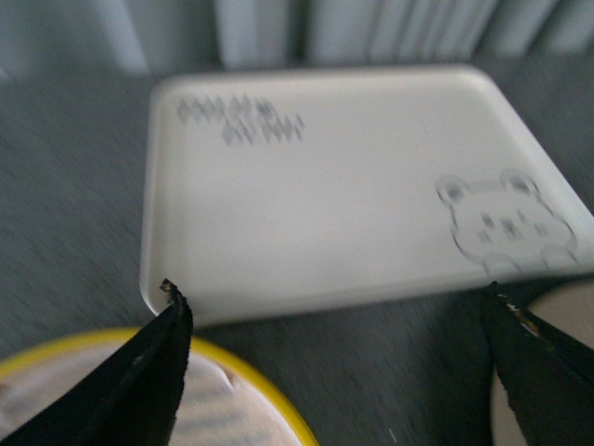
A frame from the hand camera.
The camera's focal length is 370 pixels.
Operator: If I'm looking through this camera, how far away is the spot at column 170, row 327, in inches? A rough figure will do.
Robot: Its depth is about 3 in.
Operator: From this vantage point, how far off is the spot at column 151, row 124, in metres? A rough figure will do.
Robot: It's 0.37 m away.
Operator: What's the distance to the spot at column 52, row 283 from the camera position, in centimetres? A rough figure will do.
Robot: 26 cm.
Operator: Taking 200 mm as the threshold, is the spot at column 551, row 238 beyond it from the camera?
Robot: Yes
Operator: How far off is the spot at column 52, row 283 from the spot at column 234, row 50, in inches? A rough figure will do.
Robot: Just about 12 in.
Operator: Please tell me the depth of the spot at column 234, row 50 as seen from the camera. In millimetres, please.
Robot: 417 mm, roughly.
